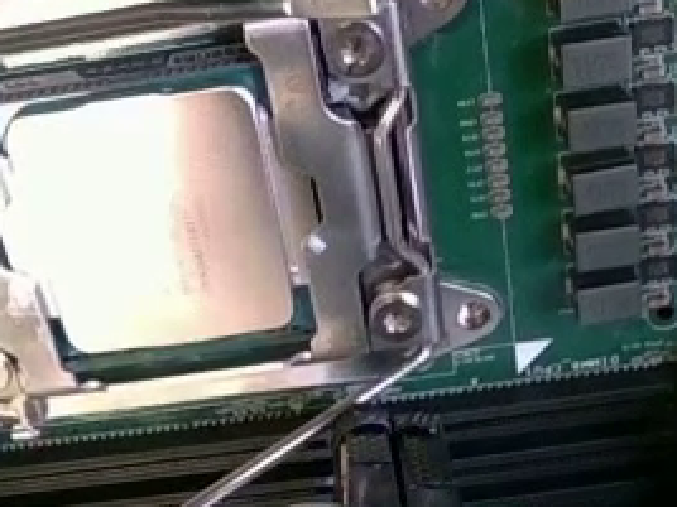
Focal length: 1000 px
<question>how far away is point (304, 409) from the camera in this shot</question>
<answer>The distance from the camera to point (304, 409) is 18.1 centimetres.</answer>
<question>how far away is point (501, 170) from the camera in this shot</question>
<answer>The distance from the camera to point (501, 170) is 15.8 centimetres.</answer>
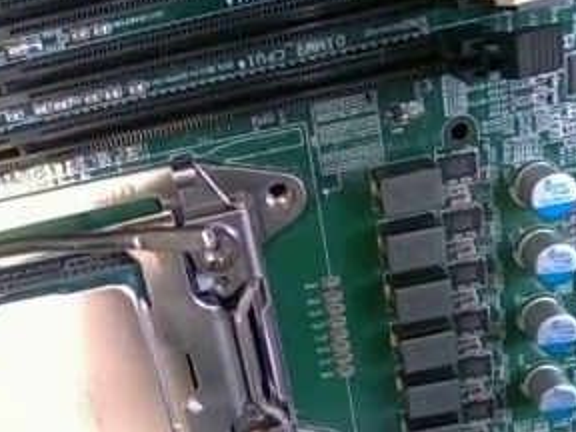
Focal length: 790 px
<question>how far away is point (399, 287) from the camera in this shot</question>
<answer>The distance from the camera to point (399, 287) is 14.5 centimetres.</answer>
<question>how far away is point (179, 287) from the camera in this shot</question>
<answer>The distance from the camera to point (179, 287) is 13.8 centimetres.</answer>
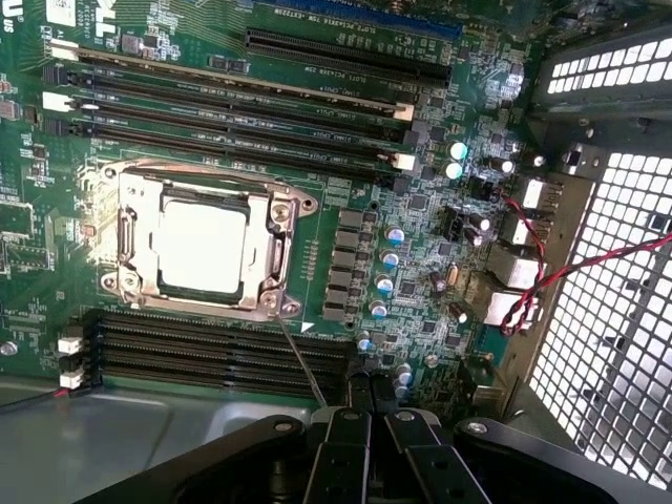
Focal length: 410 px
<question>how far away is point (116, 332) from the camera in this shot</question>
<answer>The distance from the camera to point (116, 332) is 21.8 centimetres.</answer>
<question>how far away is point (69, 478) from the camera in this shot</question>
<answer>The distance from the camera to point (69, 478) is 17.6 centimetres.</answer>
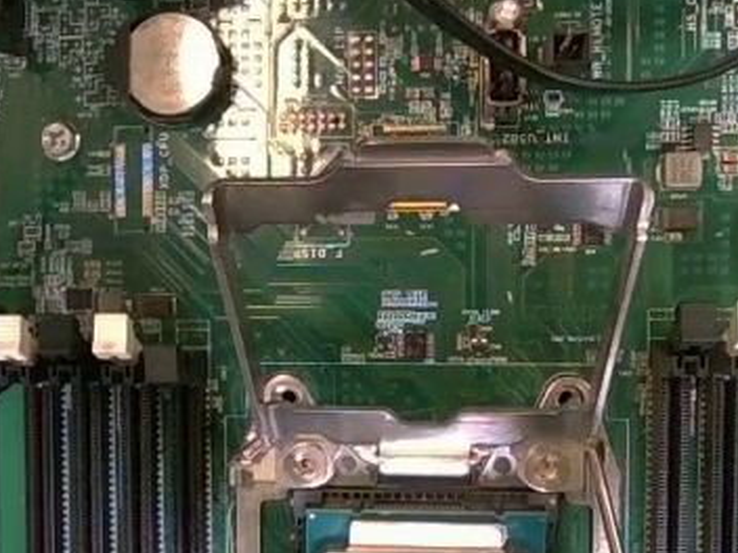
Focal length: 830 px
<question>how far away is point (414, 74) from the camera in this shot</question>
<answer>The distance from the camera to point (414, 74) is 16.9 centimetres.</answer>
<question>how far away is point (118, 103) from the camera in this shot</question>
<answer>The distance from the camera to point (118, 103) is 17.2 centimetres.</answer>
